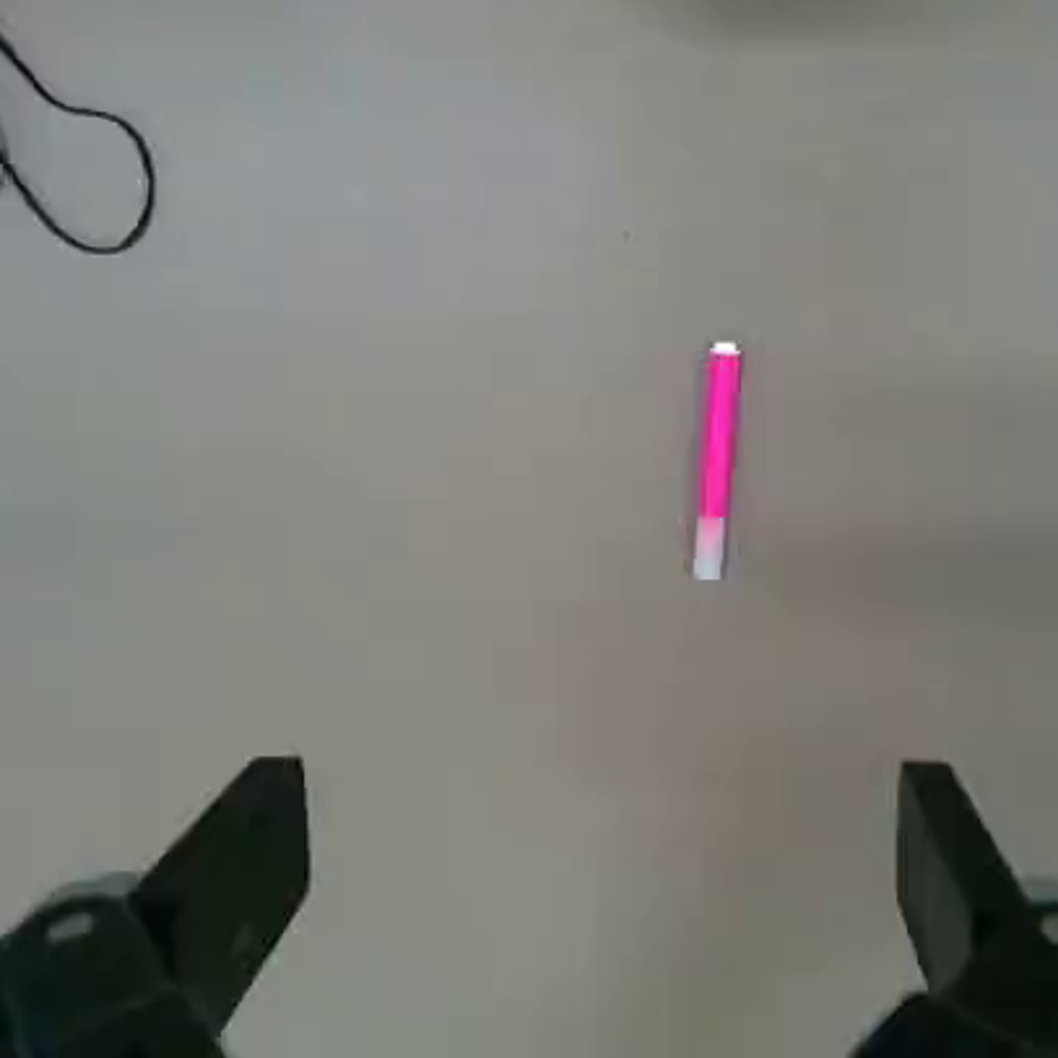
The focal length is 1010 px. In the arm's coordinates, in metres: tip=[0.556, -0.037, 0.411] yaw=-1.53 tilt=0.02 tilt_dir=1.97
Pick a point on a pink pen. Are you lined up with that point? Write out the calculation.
Pink pen: pixel (718, 440)
Going straight down, the gripper lands at: (676, 438)
Offset right in the image ≈ 0.023 m
Offset up in the image ≈ 0.000 m
Image right, in the arm's axes = (cos(yaw), sin(yaw)) = (cos(-1.53), sin(-1.53)) = (0.041, -0.999)
Image up, in the arm's axes = (-sin(yaw), cos(yaw)) = (0.999, 0.041)
Move = offset right * image right + offset up * image up = 0.023 * (0.041, -0.999) + 0.000 * (0.999, 0.041) = (0.001, -0.023) m
New position = tip + move = (0.556, -0.037) + (0.001, -0.023) = (0.557, -0.060) m
Distance to move = sqrt(0.001^2 + (-0.023)^2) = 0.023 m
Lined up (within 0.02 m)? 0.023 >= 0.02, so no
